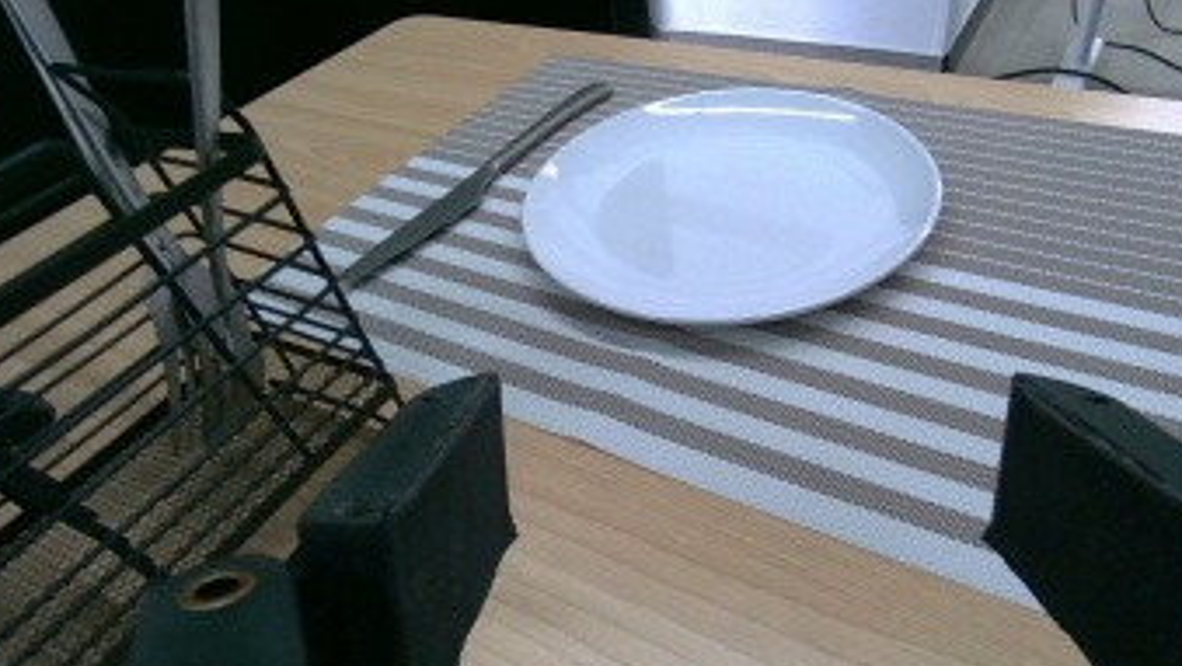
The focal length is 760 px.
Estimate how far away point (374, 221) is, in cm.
41.4
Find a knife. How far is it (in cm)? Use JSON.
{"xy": [455, 207], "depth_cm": 40.6}
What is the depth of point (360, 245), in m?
0.40
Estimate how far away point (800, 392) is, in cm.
29.4
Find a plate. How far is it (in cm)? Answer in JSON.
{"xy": [733, 203], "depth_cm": 37.9}
